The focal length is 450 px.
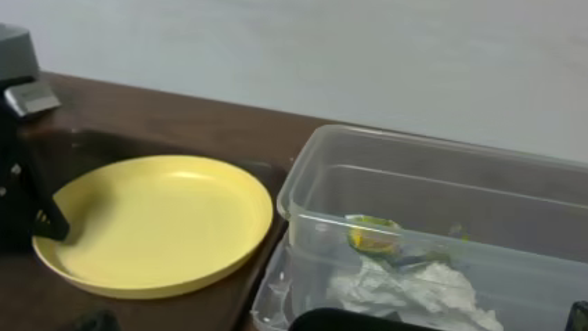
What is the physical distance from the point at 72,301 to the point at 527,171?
13.42 inches

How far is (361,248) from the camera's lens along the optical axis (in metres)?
0.266

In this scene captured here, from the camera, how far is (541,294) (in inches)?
9.88

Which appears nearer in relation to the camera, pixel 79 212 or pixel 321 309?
pixel 321 309

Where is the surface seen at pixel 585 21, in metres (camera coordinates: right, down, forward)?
(0.326, -0.161, 0.477)

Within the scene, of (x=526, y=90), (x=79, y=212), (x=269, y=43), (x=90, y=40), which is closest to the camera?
(x=79, y=212)

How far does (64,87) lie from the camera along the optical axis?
67.1 cm

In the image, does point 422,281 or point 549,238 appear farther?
point 549,238

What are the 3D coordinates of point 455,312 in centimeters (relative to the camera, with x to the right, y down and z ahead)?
(10.1, 9.2, 26.9)

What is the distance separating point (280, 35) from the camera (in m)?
0.590

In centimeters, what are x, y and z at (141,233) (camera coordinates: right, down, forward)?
(-12.5, 5.6, 38.2)

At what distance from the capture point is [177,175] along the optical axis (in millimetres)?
456

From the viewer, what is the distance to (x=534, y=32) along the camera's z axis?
49.7 centimetres

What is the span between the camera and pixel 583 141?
0.533 m

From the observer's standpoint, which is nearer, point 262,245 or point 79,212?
point 262,245

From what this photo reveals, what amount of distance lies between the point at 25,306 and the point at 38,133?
0.280 meters

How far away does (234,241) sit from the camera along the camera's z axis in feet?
1.222

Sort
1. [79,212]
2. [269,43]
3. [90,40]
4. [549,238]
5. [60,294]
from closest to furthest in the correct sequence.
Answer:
[60,294] → [549,238] → [79,212] → [269,43] → [90,40]

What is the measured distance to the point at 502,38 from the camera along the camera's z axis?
510mm

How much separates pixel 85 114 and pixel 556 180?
540 millimetres

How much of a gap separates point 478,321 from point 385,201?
0.124 metres

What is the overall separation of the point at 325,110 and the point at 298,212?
0.374m

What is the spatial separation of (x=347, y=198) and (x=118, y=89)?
17.86 inches
